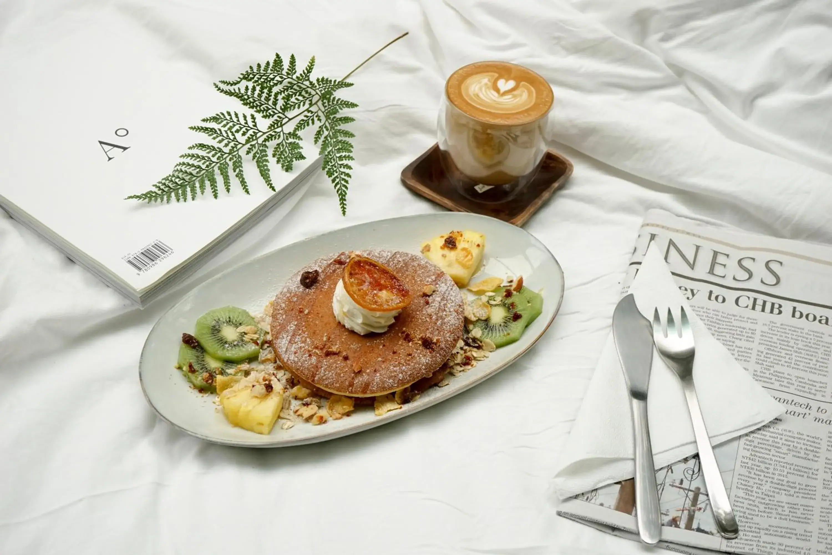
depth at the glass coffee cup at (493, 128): 795 mm
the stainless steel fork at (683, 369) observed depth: 709 mm
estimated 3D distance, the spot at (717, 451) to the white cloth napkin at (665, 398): 50 mm
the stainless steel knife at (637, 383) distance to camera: 703 mm
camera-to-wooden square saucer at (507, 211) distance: 842 mm
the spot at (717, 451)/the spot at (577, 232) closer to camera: the spot at (717, 451)
